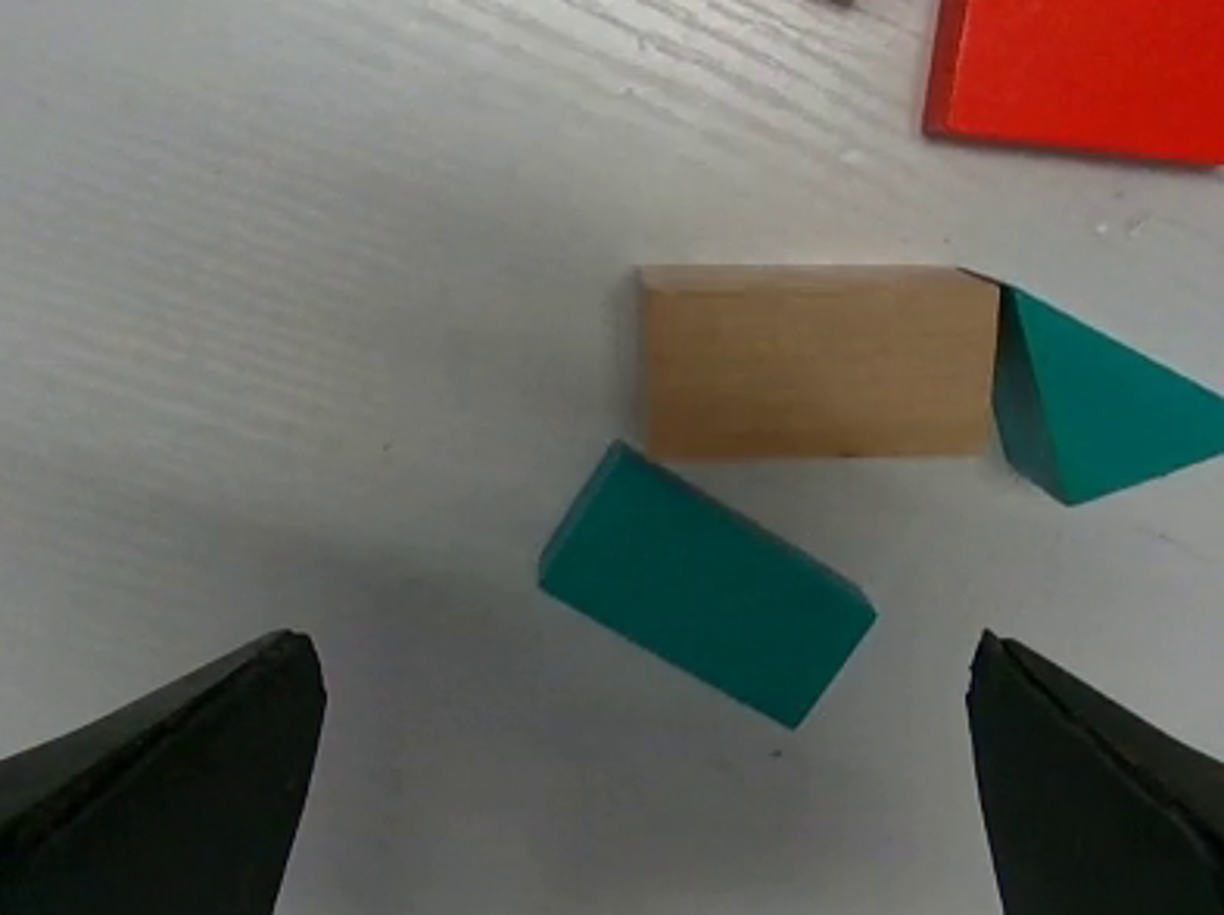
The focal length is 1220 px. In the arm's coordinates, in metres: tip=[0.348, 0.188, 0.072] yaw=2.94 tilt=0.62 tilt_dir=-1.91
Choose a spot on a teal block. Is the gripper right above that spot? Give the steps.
Teal block: pixel (649, 558)
Going straight down, the gripper lands at: (627, 565)
Error right in the image: about 0.004 m
Error up in the image: about 0.001 m
Image right, in the arm's axes = (cos(yaw), sin(yaw)) = (cos(2.94), sin(2.94)) = (-0.980, 0.200)
Image up, in the arm's axes = (-sin(yaw), cos(yaw)) = (-0.200, -0.980)
Move = error right * image right + error up * image up = 0.004 * (-0.980, 0.200) + 0.001 * (-0.200, -0.980) = (-0.004, 0.000) m
Target = tip + move = (0.348, 0.188) + (-0.004, 0.000) = (0.344, 0.188) m
Length of the move = sqrt((-0.004)^2 + 0.000^2) = 0.004 m
Lined up (within 0.02 m)? 0.004 < 0.02, so yes
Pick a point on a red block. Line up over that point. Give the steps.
Red block: pixel (1063, 54)
Going straight down, the gripper lands at: (627, 565)
Error right in the image: about 0.063 m
Error up in the image: about 0.076 m
Image right, in the arm's axes = (cos(yaw), sin(yaw)) = (cos(2.94), sin(2.94)) = (-0.980, 0.200)
Image up, in the arm's axes = (-sin(yaw), cos(yaw)) = (-0.200, -0.980)
Move = error right * image right + error up * image up = 0.063 * (-0.980, 0.200) + 0.076 * (-0.200, -0.980) = (-0.077, -0.062) m
Target = tip + move = (0.348, 0.188) + (-0.077, -0.062) = (0.271, 0.126) m
Length of the move = sqrt((-0.077)^2 + (-0.062)^2) = 0.099 m
Lined up already (within 0.02 m)? 0.099 >= 0.02, so no
